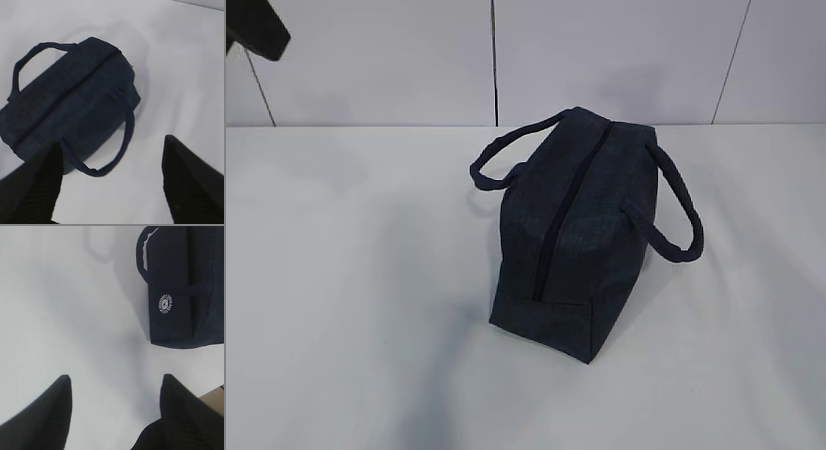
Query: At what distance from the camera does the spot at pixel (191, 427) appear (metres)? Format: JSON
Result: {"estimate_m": 0.078}
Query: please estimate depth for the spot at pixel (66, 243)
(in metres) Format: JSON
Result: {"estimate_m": 0.452}
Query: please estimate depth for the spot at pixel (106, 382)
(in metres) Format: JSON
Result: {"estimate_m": 0.436}
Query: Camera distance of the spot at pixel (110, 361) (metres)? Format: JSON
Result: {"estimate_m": 0.442}
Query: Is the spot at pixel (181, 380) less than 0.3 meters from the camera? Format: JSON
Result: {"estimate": false}
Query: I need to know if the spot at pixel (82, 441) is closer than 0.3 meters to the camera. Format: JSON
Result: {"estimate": false}
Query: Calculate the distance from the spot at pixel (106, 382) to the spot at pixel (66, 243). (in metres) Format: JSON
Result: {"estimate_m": 0.284}
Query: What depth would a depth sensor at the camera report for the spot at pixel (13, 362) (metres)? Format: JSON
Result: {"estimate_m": 0.411}
